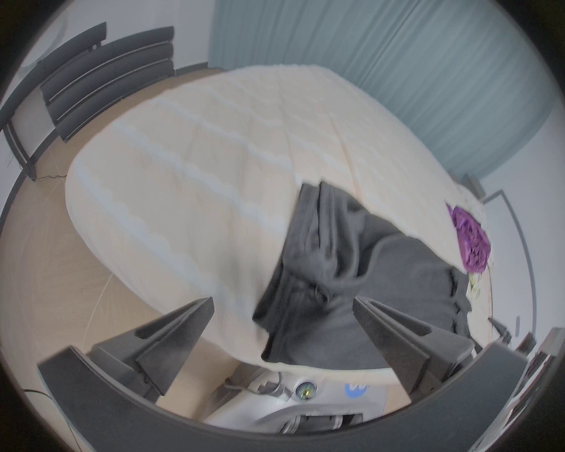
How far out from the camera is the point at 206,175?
5.60 inches

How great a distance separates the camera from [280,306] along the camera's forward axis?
113 millimetres

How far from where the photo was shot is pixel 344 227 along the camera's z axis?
0.159m

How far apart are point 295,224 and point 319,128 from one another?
22.7 cm

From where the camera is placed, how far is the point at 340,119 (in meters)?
0.321

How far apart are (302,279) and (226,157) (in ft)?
0.494

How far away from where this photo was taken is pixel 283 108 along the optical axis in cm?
25.2

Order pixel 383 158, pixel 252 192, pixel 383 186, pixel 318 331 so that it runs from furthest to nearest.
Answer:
pixel 383 158 > pixel 383 186 > pixel 252 192 > pixel 318 331

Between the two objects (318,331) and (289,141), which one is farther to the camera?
(289,141)

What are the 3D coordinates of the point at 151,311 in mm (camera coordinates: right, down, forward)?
(-110, 72, 94)

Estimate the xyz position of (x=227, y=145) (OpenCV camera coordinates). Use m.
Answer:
(-0.066, -0.099, 0.168)

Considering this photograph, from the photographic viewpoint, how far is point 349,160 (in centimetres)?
24.2

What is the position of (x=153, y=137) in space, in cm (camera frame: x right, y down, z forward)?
(-15.4, -10.7, 13.5)

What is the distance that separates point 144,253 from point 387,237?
261 millimetres

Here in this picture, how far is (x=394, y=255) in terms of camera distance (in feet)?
0.567

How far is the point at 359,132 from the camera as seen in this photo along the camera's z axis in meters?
0.322

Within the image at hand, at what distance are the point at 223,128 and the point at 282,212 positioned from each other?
145 millimetres

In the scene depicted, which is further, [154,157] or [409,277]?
[409,277]

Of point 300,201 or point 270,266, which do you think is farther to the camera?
point 300,201

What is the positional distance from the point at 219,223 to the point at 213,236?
13mm

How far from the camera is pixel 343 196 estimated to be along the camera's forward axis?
17.9 centimetres

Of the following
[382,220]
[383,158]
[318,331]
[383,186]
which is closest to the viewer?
[318,331]

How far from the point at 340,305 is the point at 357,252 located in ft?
0.189
